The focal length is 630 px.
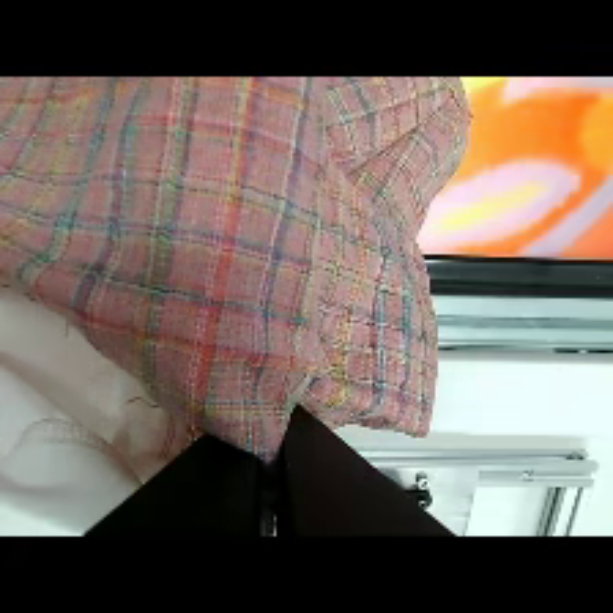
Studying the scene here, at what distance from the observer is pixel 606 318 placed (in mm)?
431

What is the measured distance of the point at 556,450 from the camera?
47.2cm

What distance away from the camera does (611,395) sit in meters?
0.455
